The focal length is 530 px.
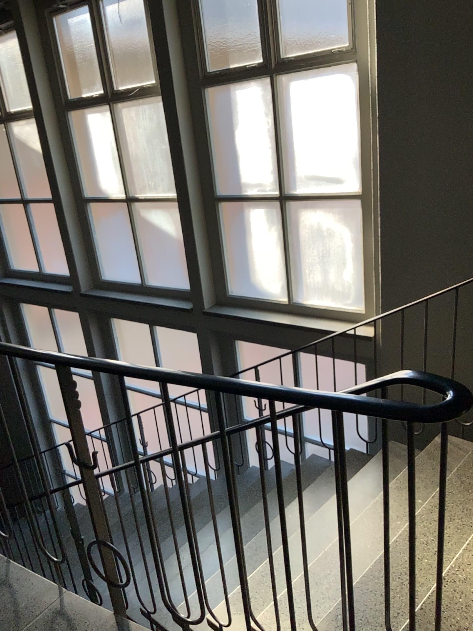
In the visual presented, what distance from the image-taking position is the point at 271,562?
61.6 inches

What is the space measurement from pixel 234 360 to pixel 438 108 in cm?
260

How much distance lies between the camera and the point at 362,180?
3.42 m

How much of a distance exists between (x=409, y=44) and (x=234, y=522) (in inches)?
103

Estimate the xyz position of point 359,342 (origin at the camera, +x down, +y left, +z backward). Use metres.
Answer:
(0.20, -0.86, -3.71)

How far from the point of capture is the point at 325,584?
6.75 feet

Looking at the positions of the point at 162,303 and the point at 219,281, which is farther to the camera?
the point at 162,303

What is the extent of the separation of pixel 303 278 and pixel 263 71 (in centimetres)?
147

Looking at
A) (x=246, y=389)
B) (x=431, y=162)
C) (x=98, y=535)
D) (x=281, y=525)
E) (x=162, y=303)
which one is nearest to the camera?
(x=246, y=389)

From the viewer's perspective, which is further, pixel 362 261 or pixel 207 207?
pixel 207 207

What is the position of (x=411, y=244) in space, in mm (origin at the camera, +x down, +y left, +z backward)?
(-416, -1039, -3164)

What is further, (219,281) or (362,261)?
(219,281)

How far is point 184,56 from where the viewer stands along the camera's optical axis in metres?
3.92

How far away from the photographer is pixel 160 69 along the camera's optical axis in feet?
13.1

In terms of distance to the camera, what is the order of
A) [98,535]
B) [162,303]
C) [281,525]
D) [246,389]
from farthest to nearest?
[162,303]
[281,525]
[98,535]
[246,389]

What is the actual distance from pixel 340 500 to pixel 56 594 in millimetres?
1237

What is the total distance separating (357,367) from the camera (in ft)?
12.6

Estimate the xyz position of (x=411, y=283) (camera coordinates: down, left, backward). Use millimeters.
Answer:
(-185, -1064, -3240)

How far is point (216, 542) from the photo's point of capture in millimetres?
1783

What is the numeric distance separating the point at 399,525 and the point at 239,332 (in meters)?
2.28

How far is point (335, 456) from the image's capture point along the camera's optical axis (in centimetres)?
113

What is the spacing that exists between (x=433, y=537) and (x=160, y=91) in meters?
3.54

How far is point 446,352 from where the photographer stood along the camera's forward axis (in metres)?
3.26
